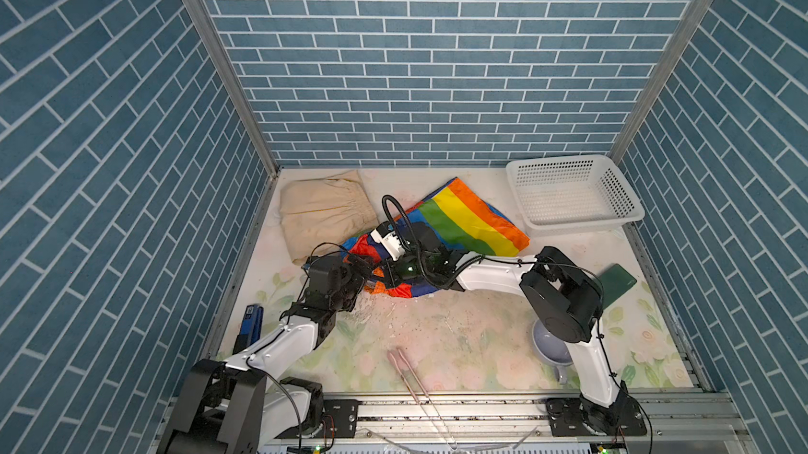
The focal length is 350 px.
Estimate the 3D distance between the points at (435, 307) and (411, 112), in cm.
58.8
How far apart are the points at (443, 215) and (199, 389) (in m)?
0.771
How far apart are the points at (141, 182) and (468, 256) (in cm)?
66.1
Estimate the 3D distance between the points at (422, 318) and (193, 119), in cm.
74.9
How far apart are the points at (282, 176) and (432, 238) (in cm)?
72.1
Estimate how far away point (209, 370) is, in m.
0.438
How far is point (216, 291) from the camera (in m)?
0.943
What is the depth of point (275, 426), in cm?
55.0
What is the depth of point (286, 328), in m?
0.578
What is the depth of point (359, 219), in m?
1.048
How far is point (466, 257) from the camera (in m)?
0.710
